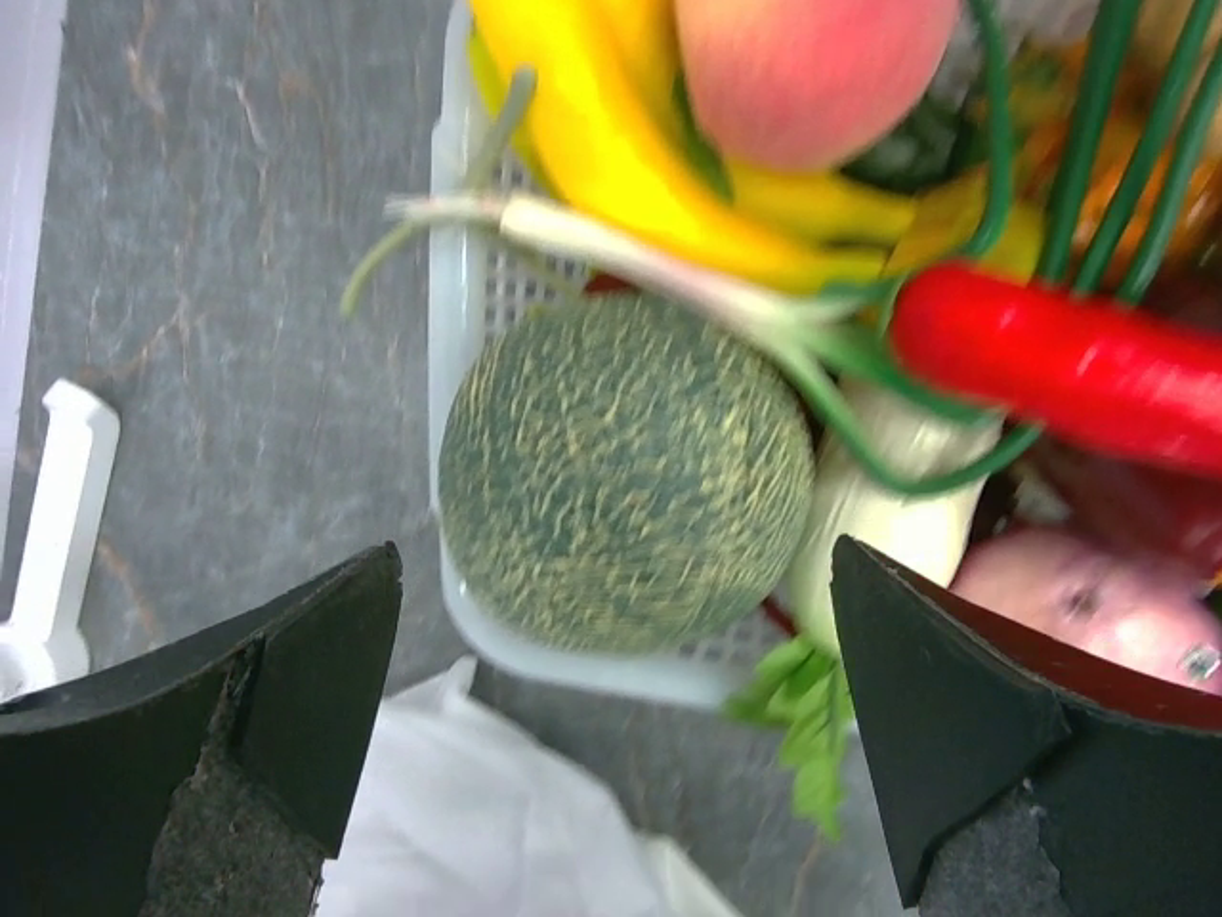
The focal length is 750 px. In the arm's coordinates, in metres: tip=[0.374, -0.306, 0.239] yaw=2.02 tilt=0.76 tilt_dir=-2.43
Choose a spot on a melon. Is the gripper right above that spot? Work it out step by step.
Melon: at (625, 469)
Spot straight below the gripper: (658, 507)
Gap right in the image ≈ -0.009 m
Gap up in the image ≈ 0.010 m
Image right, in the arm's axes = (cos(yaw), sin(yaw)) = (cos(2.02), sin(2.02)) = (-0.434, 0.901)
Image up, in the arm's axes = (-sin(yaw), cos(yaw)) = (-0.901, -0.434)
Move = gap right × image right + gap up × image up = -0.009 × (-0.434, 0.901) + 0.010 × (-0.901, -0.434) = (-0.005, -0.012) m
Target = tip + move = (0.374, -0.306) + (-0.005, -0.012) = (0.369, -0.318) m
Distance to move = √((-0.005)² + (-0.012)²) = 0.013 m
Lined up (within 0.02 m)? 0.013 < 0.02, so yes
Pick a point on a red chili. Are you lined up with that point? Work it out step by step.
Red chili: at (1127, 383)
Spot straight below the gripper: (658, 507)
Gap right in the image ≈ 0.106 m
Gap up in the image ≈ 0.033 m
Image right, in the arm's axes = (cos(yaw), sin(yaw)) = (cos(2.02), sin(2.02)) = (-0.434, 0.901)
Image up, in the arm's axes = (-sin(yaw), cos(yaw)) = (-0.901, -0.434)
Move = gap right × image right + gap up × image up = 0.106 × (-0.434, 0.901) + 0.033 × (-0.901, -0.434) = (-0.076, 0.081) m
Target = tip + move = (0.374, -0.306) + (-0.076, 0.081) = (0.298, -0.225) m
Distance to move = √((-0.076)² + 0.081²) = 0.111 m
Lined up (within 0.02 m)? 0.111 ≥ 0.02, so no
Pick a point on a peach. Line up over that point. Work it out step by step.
Peach: at (795, 81)
Spot straight below the gripper: (658, 507)
Gap right in the image ≈ 0.032 m
Gap up in the image ≈ 0.108 m
Image right, in the arm's axes = (cos(yaw), sin(yaw)) = (cos(2.02), sin(2.02)) = (-0.434, 0.901)
Image up, in the arm's axes = (-sin(yaw), cos(yaw)) = (-0.901, -0.434)
Move = gap right × image right + gap up × image up = 0.032 × (-0.434, 0.901) + 0.108 × (-0.901, -0.434) = (-0.111, -0.018) m
Target = tip + move = (0.374, -0.306) + (-0.111, -0.018) = (0.263, -0.324) m
Distance to move = √((-0.111)² + (-0.018)²) = 0.112 m
Already lined up (within 0.02 m)? 0.112 ≥ 0.02, so no
